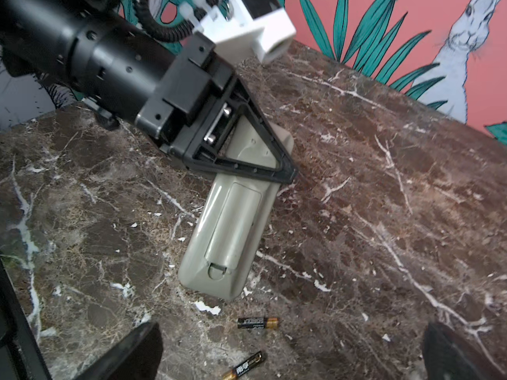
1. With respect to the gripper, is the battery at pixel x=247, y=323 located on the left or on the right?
left
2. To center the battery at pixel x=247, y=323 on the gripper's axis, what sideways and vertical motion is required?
left 44 mm, then down 167 mm
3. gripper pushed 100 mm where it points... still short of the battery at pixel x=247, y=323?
yes
